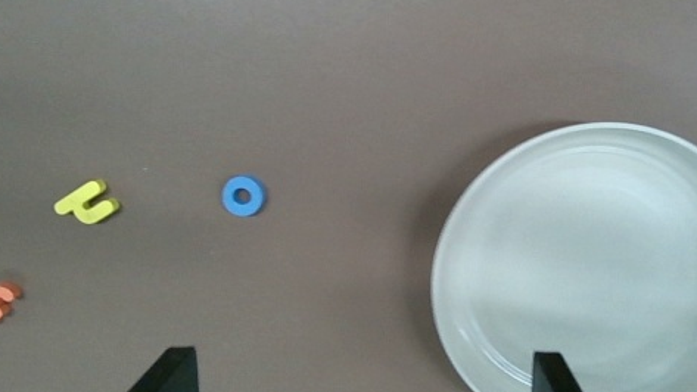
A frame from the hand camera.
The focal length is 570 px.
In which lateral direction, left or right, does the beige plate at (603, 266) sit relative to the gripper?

right

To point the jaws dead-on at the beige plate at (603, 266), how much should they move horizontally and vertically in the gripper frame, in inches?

right: 5.4 inches, then down: 1.2 inches

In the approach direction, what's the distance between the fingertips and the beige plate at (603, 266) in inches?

approximately 7.5 inches

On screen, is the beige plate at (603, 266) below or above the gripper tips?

above

